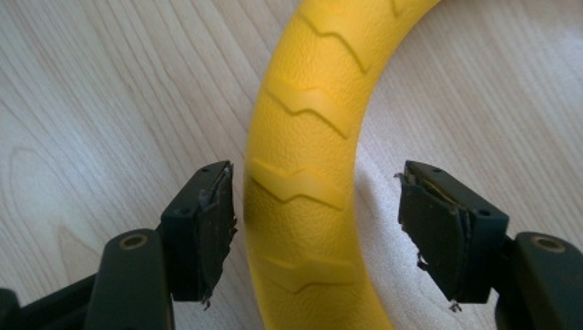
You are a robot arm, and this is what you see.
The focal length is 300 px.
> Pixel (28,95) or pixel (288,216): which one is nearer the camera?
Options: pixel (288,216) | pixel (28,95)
pixel (288,216)
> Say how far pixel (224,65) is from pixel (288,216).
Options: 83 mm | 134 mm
83 mm
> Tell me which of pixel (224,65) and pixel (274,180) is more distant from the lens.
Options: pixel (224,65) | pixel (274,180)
pixel (224,65)
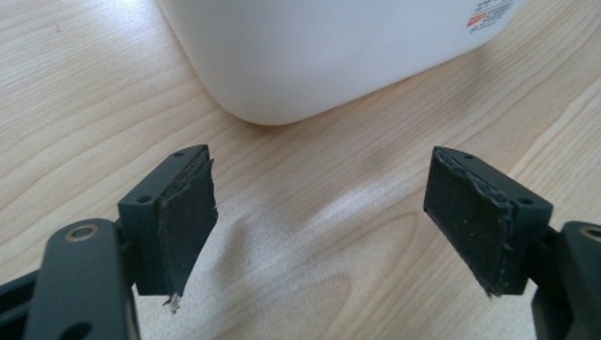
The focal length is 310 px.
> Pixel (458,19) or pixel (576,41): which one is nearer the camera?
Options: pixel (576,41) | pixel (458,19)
pixel (458,19)
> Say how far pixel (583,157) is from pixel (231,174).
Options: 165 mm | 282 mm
165 mm
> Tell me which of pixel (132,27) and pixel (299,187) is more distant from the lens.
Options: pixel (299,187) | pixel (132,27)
pixel (132,27)
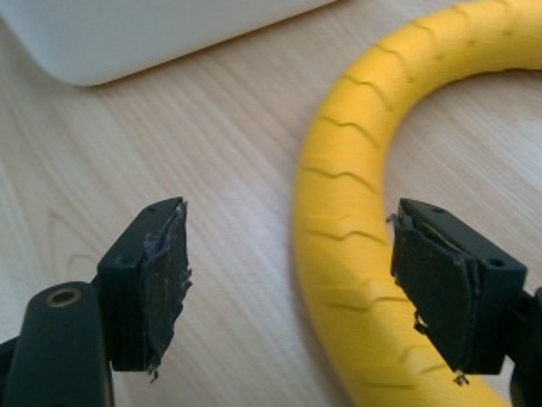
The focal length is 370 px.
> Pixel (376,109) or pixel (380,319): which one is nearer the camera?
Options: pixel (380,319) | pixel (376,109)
pixel (380,319)
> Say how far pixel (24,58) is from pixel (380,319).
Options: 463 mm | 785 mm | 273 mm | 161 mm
273 mm
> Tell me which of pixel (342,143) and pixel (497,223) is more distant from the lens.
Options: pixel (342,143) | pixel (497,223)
pixel (497,223)
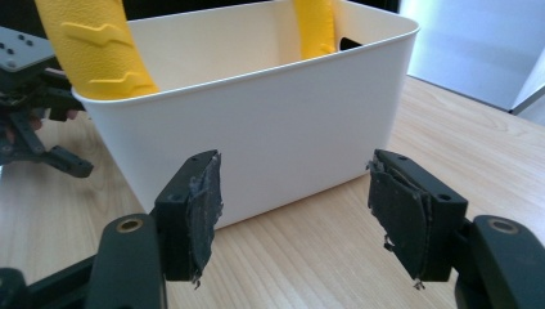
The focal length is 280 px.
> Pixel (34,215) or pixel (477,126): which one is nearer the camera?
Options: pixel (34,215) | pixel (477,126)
pixel (34,215)
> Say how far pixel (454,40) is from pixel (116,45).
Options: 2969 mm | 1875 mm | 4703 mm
1875 mm
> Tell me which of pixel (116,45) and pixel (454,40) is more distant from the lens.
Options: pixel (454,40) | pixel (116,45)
pixel (454,40)
